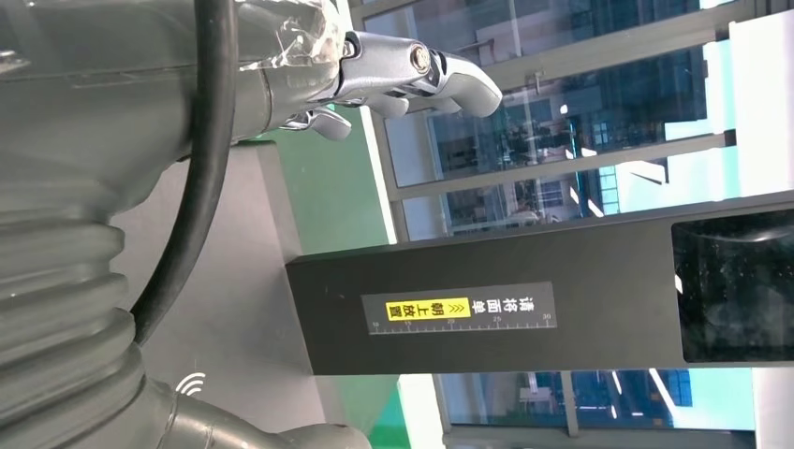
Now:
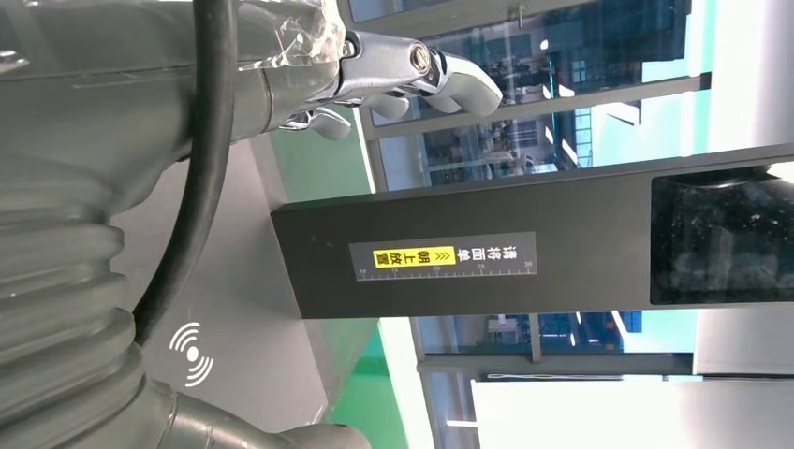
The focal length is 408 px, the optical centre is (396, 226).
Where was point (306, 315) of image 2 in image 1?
[317, 371]
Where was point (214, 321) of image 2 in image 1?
[221, 372]
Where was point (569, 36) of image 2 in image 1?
[588, 100]
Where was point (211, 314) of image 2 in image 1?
[218, 367]
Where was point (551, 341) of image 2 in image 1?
[590, 414]
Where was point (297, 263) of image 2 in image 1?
[310, 316]
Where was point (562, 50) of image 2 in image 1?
[581, 113]
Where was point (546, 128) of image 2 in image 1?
[570, 188]
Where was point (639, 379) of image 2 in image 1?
out of view
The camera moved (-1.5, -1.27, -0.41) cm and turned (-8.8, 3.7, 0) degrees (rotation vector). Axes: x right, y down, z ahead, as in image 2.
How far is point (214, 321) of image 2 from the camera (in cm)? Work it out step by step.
Match in image 1: (221, 372)
Lens distortion: small
With the camera's turn undone = (221, 372) rotated by (8.8, -3.7, 0) degrees = (197, 308)
Shift in x = 197 - 214 = -17 px
Pixels from centre = 197 - 396 = -199 px
Depth = (focal length * move right - pixels from centre * move ahead) / shift = (408 * (-1.5) - (-199) * (-0.41)) / (-17) = (-612 - 81.59) / (-17) = -693.59 / (-17) = 40.8 cm
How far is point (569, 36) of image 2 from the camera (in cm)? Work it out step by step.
Match in image 1: (588, 100)
Lens distortion: small
With the camera's turn undone = (588, 100) rotated by (8.8, -3.7, 0) degrees = (567, 32)
Shift in y = 32 - 36 = -4 px, too small to triangulate
Estimated depth: about 217.8 cm
